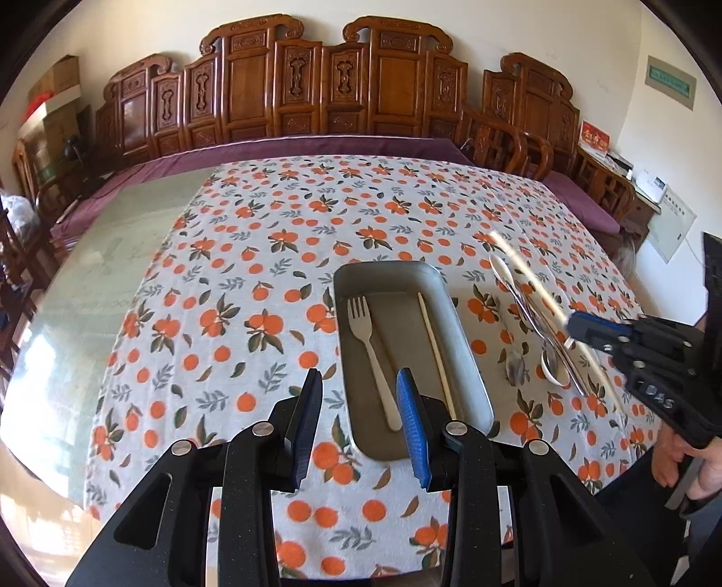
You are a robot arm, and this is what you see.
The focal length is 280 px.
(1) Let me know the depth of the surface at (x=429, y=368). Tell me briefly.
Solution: 0.290m or so.
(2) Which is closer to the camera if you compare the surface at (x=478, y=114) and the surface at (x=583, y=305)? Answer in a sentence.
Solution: The surface at (x=583, y=305) sits closer.
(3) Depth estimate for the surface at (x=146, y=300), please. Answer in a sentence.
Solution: It's 0.322m away.
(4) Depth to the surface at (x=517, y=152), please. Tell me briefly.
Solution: 0.717m or so.
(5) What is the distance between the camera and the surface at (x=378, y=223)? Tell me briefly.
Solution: Estimated at 0.452m.
